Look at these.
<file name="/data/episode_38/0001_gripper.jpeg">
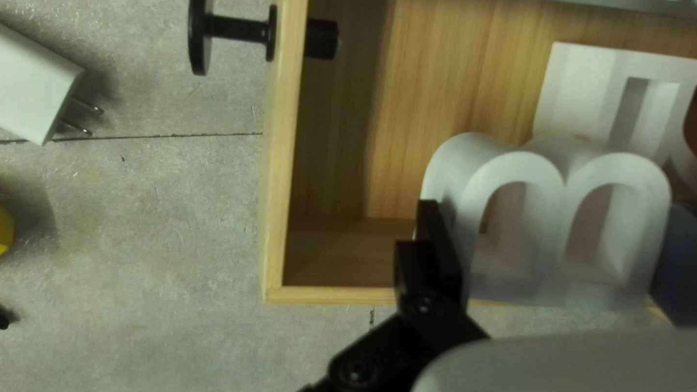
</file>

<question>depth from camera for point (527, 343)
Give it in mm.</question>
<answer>Close to 80mm.</answer>
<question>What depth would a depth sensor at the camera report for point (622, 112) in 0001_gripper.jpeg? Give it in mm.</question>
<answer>198mm or so.</answer>
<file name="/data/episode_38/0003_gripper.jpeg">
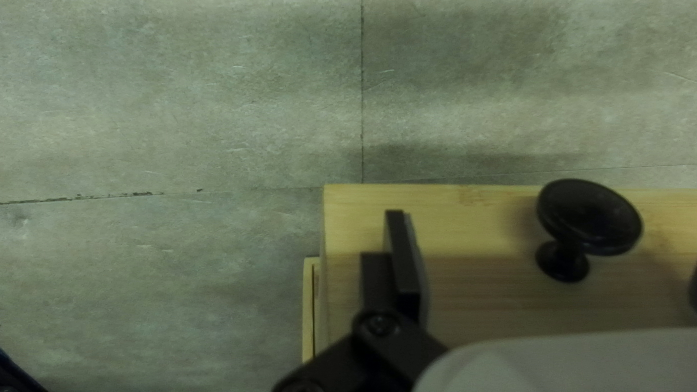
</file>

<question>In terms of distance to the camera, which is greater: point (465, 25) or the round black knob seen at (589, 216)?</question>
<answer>Point (465, 25) is further away.</answer>
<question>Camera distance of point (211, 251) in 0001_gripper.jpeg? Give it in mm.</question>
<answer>Maybe 304mm.</answer>
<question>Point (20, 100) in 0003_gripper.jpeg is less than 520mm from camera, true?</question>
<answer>Yes.</answer>
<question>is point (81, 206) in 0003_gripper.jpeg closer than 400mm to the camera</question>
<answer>Yes.</answer>
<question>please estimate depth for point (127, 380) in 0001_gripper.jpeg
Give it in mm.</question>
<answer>That's 320mm.</answer>
